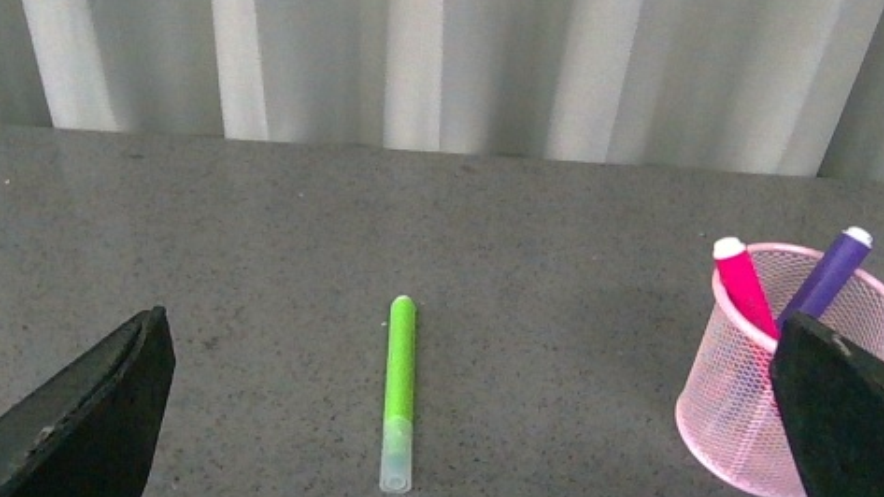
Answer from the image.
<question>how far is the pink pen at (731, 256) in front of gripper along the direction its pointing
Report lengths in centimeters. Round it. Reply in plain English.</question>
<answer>Only counting the approach direction, the pink pen at (731, 256) is forward of the fingertip plane by 23 centimeters.</answer>
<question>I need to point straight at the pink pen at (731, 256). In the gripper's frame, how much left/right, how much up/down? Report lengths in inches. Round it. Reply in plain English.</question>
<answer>In the gripper's frame, pointing the fingers straight at the pink pen at (731, 256) calls for a shift of 6 inches right and 6 inches down.</answer>
